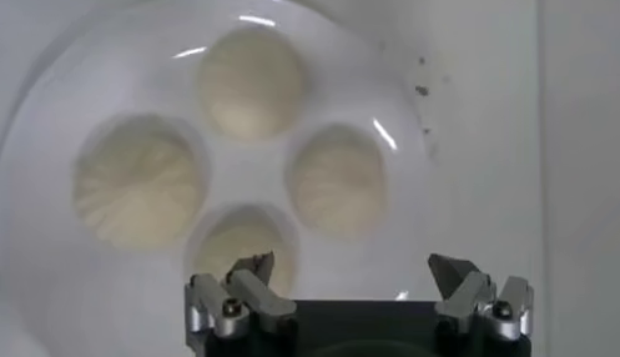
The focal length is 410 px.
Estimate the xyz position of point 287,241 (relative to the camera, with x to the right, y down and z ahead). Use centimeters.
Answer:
(-1.7, 4.9, 32.4)

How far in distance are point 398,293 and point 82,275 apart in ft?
0.783

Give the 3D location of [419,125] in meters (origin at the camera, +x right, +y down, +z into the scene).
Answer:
(0.097, -0.046, 0.357)

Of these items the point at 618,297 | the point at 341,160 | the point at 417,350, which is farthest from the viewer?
the point at 618,297

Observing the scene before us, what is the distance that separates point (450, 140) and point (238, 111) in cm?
19.1

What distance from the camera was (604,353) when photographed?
39.6cm

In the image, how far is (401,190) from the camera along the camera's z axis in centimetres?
35.2

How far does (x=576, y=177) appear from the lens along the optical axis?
15.99 inches

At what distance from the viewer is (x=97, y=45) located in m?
0.277

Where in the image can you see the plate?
[44,170]

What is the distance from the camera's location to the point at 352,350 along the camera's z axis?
0.136 meters

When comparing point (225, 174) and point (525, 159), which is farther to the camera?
point (525, 159)

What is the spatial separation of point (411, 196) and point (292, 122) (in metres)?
0.121

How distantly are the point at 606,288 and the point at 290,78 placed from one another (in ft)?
1.228

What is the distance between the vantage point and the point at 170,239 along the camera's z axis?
301 mm

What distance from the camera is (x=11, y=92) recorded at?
11.01 inches

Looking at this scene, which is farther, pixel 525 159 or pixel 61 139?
pixel 525 159

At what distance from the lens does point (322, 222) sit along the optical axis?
334 mm
